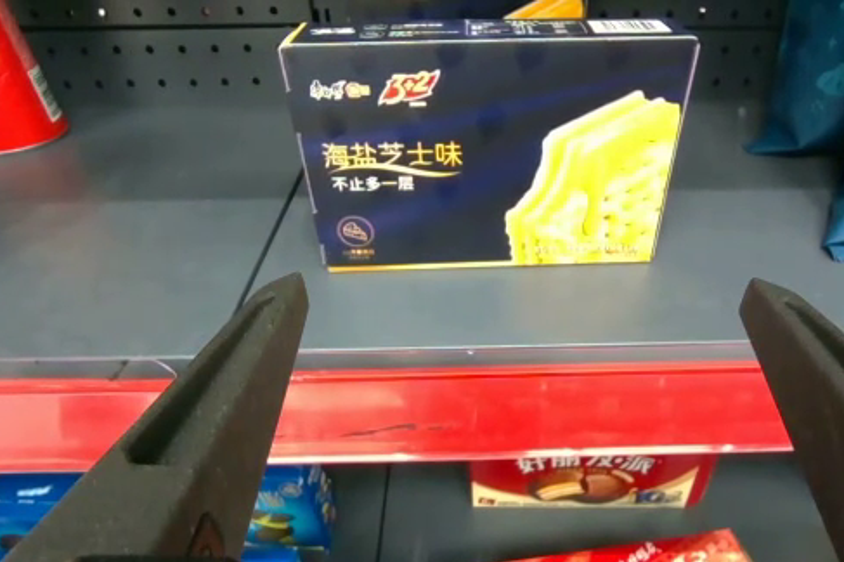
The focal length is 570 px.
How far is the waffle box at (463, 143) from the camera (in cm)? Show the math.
Actual size ~ 20.4 cm
Opposite edges: (301, 148), (678, 138)
Size in the image = sqrt((678 - 301)**2 + (148 - 138)**2) = 377 px
Distance = focal length * actual size / size in the image = 570 * 20.4 / 377 = 30.8 cm
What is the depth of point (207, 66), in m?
0.54
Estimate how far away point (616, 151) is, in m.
0.31
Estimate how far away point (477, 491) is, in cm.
74.7
